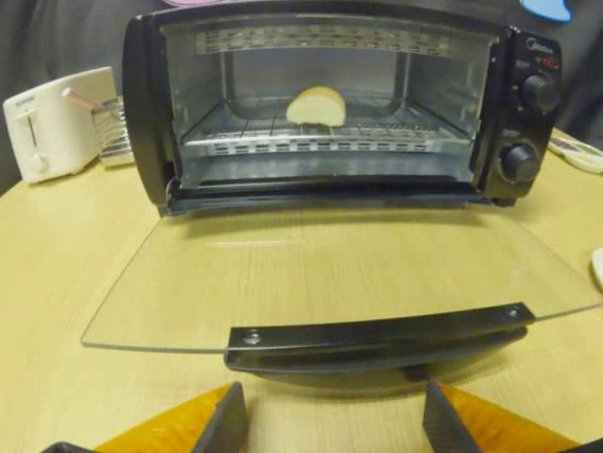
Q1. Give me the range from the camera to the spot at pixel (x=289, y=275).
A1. That's 0.221 meters.

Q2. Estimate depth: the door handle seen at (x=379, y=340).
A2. 0.132 meters.

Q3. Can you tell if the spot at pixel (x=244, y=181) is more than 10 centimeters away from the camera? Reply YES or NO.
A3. YES

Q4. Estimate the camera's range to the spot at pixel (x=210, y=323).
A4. Approximately 0.188 meters.

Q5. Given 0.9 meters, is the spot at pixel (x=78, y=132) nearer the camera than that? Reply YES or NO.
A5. YES

